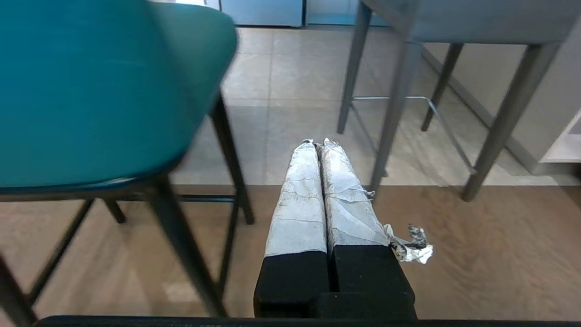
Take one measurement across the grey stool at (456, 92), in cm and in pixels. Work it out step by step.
Real span ≈ 60.1 cm
Edge pixels: (345, 80), (528, 101)
Apparent span = √((528 - 345)² + (101 - 80)²) = 184 px
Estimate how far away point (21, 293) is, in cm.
53.2
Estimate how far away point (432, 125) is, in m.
1.444
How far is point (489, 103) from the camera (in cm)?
133.9
